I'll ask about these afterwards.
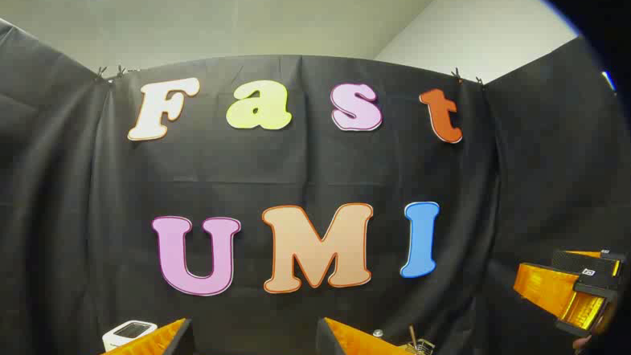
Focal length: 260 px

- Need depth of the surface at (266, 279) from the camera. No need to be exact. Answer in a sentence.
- From the look of it, the surface at (266, 279) is 0.72 meters from the camera.
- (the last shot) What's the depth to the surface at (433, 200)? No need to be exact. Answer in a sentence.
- The surface at (433, 200) lies at roughly 0.86 meters from the camera.
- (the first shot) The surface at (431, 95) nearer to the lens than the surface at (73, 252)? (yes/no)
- no
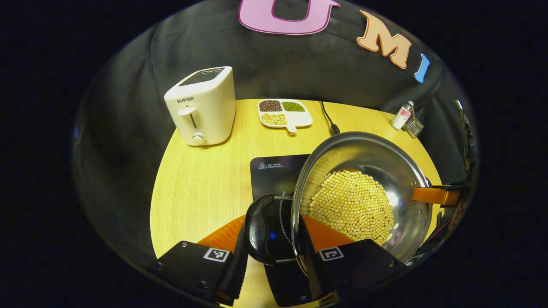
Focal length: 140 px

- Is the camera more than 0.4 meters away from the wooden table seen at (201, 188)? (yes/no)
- no
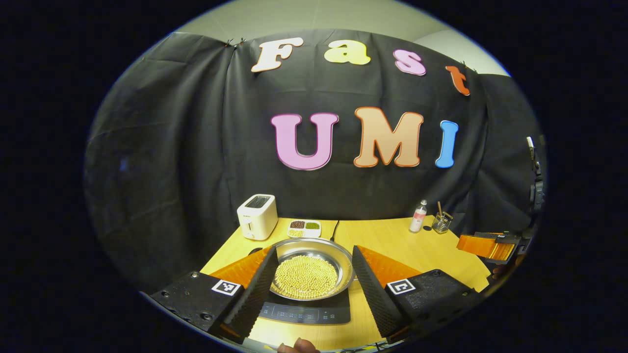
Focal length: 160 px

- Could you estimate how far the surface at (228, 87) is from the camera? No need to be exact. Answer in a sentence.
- The camera sees the surface at (228, 87) at a depth of 0.61 meters.
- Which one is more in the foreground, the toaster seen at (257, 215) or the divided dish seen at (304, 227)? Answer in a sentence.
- From the camera's viewpoint, the closer of the toaster seen at (257, 215) and the divided dish seen at (304, 227) is the toaster.
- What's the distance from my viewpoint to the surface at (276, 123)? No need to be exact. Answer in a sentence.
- The distance from the camera to the surface at (276, 123) comes out to 0.67 meters.
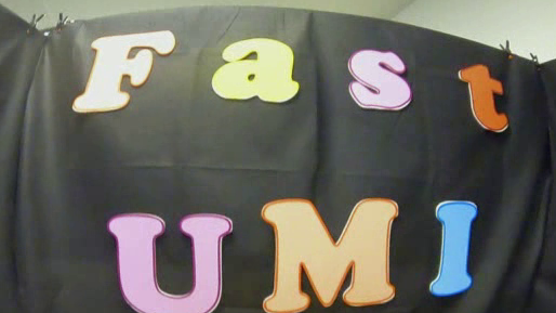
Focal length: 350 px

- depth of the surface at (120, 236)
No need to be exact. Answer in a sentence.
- The surface at (120, 236) has a depth from the camera of 0.75 meters.
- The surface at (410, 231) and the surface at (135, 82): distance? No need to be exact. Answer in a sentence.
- The actual distance between the surface at (410, 231) and the surface at (135, 82) is close to 0.86 meters.
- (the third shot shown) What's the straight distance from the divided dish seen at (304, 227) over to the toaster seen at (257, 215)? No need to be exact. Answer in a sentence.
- The straight-line distance between the divided dish seen at (304, 227) and the toaster seen at (257, 215) is 0.25 meters.
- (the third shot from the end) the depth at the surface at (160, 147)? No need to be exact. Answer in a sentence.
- The depth at the surface at (160, 147) is 0.45 meters.
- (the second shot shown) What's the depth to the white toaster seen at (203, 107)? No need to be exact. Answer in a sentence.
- From the lens, the white toaster seen at (203, 107) is about 0.21 meters away.
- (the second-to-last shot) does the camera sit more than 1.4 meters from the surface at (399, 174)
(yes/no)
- no
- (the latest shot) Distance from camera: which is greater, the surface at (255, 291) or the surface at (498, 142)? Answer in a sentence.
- In terms of distance to the camera, between the surface at (255, 291) and the surface at (498, 142) the larger belongs to the surface at (498, 142).
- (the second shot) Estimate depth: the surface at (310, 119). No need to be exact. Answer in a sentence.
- The estimated depth of the surface at (310, 119) from the camera is 0.39 meters.
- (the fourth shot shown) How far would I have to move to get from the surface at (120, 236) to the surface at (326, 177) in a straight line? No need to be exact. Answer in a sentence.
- The surface at (120, 236) and the surface at (326, 177) sit about 0.53 meters from each other.
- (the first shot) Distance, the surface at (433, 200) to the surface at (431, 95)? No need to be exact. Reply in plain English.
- Straight-line distance, the surface at (433, 200) to the surface at (431, 95): 0.48 meters.
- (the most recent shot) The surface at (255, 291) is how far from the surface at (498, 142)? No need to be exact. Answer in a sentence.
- Going straight from the surface at (498, 142) to the surface at (255, 291) covers 0.89 meters.
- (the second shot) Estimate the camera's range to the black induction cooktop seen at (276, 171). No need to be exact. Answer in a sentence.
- Relative to the camera, the black induction cooktop seen at (276, 171) sits at a depth of 0.22 meters.
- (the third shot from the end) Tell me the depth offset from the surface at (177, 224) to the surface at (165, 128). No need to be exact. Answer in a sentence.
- Depth-wise, the surface at (165, 128) exceeds the surface at (177, 224) by 0.26 meters.
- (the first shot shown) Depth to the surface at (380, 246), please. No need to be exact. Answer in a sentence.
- Along the camera's viewing axis, the surface at (380, 246) is 0.80 meters out.
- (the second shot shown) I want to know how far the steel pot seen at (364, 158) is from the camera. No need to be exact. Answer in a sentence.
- The camera sees the steel pot seen at (364, 158) at a depth of 0.20 meters.
